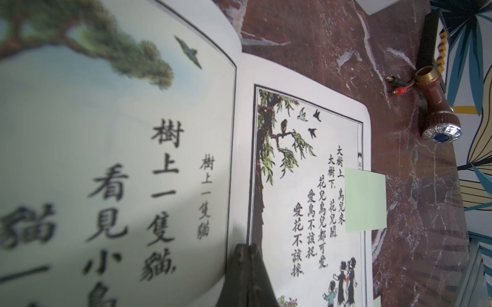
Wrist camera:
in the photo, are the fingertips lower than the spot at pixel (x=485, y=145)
Yes
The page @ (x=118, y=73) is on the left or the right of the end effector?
Left
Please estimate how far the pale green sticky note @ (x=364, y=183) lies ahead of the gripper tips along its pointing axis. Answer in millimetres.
76 millimetres
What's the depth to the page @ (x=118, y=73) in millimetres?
57 millimetres
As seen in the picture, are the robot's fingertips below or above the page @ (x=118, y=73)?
Below
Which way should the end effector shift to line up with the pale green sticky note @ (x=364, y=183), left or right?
Right
